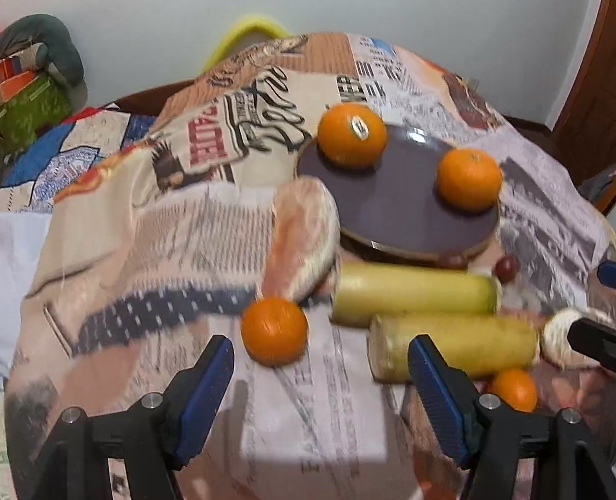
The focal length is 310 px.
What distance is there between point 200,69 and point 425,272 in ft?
4.86

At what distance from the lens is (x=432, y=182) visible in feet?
0.91

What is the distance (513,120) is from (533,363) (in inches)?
89.28

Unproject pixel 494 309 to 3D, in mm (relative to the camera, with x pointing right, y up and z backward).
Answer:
(120, -37, -167)

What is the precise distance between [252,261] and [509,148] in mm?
397

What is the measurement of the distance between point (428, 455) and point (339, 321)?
0.314ft

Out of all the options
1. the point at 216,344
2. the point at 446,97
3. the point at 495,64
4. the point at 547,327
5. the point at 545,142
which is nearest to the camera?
the point at 216,344

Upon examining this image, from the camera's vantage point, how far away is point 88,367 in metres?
0.16

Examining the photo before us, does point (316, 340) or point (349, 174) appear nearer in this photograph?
point (316, 340)

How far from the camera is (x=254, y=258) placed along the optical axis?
20.7 cm

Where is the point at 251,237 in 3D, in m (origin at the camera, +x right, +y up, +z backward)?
(-0.041, 0.009, -0.220)

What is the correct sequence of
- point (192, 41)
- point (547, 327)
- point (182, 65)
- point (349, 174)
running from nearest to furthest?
point (547, 327), point (349, 174), point (192, 41), point (182, 65)

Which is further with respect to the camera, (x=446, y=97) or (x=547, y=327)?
(x=446, y=97)

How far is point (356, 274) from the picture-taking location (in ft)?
0.58

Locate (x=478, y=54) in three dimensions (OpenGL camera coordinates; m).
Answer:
(0.957, 1.148, -1.280)

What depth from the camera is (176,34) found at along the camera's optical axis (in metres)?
1.03

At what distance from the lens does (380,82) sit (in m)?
0.47

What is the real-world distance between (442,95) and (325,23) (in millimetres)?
1049

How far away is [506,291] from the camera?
0.20m

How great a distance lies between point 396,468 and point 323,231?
0.476ft

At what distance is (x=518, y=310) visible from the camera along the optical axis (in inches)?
7.31

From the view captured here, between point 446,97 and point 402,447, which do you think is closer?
point 402,447

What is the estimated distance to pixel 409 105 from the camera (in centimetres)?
43.6
